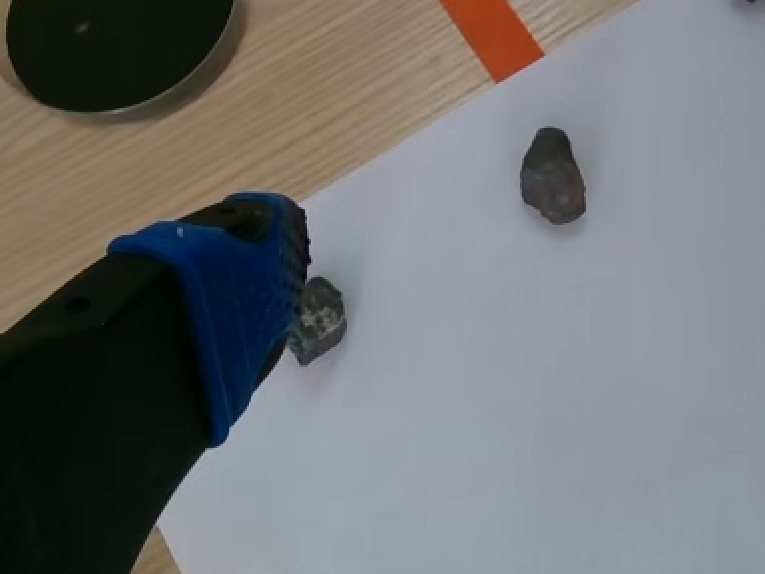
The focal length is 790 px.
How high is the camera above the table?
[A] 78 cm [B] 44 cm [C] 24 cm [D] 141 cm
C

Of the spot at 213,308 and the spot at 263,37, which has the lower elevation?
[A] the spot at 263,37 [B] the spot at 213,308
A

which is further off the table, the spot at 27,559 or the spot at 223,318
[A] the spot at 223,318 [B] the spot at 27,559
B

